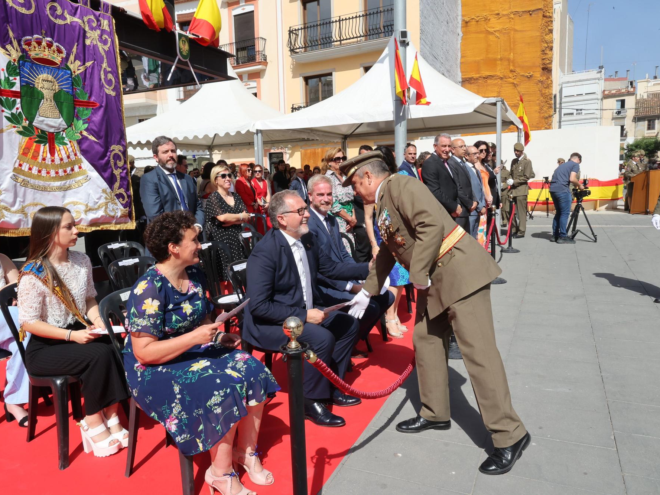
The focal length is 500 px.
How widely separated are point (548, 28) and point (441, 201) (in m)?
21.7

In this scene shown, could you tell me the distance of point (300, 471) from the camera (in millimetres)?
2160

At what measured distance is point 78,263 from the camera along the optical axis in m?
3.03

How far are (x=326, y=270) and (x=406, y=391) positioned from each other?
106cm

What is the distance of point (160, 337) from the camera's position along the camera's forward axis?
7.75 ft

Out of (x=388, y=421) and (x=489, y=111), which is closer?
(x=388, y=421)

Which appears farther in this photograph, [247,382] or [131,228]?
[131,228]

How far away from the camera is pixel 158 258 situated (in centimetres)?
247

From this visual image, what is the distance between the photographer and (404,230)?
2782 millimetres

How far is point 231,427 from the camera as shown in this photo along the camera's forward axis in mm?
2269

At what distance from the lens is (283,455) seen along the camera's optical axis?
2812 millimetres

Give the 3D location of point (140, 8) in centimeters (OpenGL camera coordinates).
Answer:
(-192, 242, -500)

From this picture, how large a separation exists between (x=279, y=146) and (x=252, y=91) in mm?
4900

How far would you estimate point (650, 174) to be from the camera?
548 inches

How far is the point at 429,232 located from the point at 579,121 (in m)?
32.9

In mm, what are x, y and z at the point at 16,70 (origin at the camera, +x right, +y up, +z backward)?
(-2500, 1408, -3908)

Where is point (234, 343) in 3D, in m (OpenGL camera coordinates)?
(-0.51, -0.51, -2.63)

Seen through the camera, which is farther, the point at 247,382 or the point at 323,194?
the point at 323,194

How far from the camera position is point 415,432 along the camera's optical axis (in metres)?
3.00

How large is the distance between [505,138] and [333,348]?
17.9m

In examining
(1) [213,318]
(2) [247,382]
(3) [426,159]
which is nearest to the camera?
(2) [247,382]

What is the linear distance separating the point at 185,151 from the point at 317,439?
1507 cm

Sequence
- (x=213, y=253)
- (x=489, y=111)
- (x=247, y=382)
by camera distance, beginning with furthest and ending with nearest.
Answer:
(x=489, y=111) > (x=213, y=253) > (x=247, y=382)
